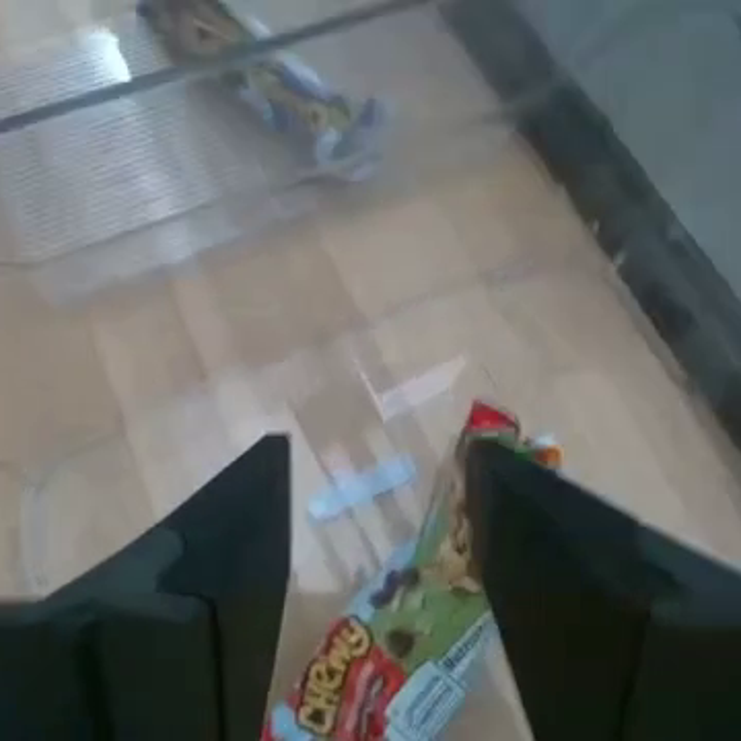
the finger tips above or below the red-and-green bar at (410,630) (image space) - above
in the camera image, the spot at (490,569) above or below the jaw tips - below
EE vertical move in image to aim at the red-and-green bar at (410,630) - down
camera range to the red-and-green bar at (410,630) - 7 inches
